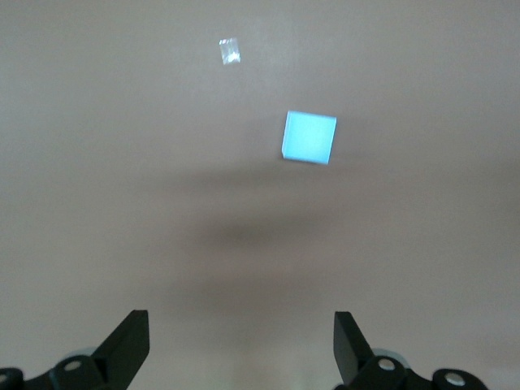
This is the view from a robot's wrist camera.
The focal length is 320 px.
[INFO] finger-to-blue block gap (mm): 325
